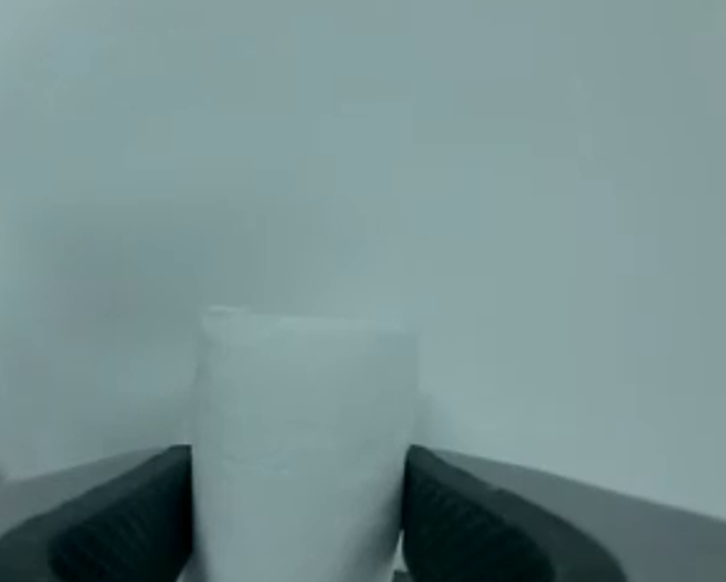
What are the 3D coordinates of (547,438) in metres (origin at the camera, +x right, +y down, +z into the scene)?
(0.069, 0.054, 0.133)

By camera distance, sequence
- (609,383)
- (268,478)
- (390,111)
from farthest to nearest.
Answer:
(390,111)
(609,383)
(268,478)

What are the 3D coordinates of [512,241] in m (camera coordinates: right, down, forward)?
(0.058, -0.019, 0.144)

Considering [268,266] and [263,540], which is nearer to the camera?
[263,540]

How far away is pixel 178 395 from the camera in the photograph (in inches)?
6.24

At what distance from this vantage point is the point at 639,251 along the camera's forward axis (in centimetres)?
13.5

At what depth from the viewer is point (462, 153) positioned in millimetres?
152

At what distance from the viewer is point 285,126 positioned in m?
0.167

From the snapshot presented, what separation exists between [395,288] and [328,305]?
0.028 meters

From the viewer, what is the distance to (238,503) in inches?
2.97

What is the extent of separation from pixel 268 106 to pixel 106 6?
21.2cm

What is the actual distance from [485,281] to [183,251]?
0.447ft

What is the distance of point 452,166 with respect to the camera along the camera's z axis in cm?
15.2

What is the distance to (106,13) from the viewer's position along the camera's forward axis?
211 mm

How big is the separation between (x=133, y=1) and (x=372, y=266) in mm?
276

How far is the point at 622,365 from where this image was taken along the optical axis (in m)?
0.132

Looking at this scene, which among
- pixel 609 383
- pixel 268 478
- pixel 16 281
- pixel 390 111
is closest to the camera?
pixel 268 478

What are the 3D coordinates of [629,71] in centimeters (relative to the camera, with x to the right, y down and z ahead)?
(12.6, -9.7, 14.3)

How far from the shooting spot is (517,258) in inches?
5.63

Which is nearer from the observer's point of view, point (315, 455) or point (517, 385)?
point (315, 455)

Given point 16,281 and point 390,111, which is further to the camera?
point 16,281

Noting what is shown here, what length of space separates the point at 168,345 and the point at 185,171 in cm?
9.0

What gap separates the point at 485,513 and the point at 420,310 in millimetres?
90
